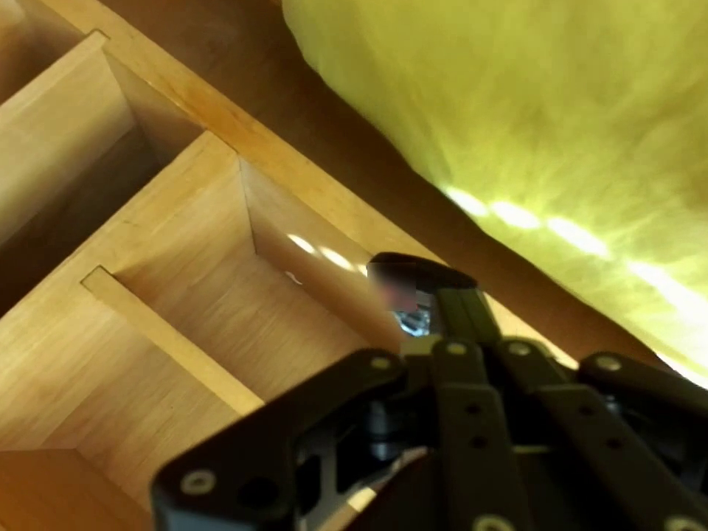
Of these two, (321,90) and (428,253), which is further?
(321,90)

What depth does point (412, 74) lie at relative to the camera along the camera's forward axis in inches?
8.34

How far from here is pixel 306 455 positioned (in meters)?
0.096

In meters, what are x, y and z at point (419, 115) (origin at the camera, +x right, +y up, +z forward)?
(0.027, 0.063, 0.228)

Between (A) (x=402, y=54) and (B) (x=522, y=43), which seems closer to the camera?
(B) (x=522, y=43)

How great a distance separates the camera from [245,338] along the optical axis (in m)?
0.353

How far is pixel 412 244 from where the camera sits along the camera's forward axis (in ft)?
0.766

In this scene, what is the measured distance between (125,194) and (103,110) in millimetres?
79

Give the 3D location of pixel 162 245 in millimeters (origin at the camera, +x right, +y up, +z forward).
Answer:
(-83, 9, 235)

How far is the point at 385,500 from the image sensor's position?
85 mm

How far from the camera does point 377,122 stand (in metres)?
0.274

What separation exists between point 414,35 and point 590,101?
68mm

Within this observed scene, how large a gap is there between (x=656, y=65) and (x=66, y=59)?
23.2 cm

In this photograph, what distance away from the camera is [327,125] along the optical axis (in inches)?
15.93

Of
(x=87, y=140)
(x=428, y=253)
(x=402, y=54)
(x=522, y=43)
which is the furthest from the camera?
(x=87, y=140)

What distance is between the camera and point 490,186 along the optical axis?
0.763 ft

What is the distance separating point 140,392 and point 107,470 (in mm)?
47

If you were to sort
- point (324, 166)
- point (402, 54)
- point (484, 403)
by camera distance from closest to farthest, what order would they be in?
point (484, 403) → point (402, 54) → point (324, 166)

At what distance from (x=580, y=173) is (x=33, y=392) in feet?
0.758

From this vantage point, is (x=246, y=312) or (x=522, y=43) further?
(x=246, y=312)

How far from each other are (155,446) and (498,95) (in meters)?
0.277

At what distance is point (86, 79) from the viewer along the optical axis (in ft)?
0.821

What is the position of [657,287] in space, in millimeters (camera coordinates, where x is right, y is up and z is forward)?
(106, -8, 190)
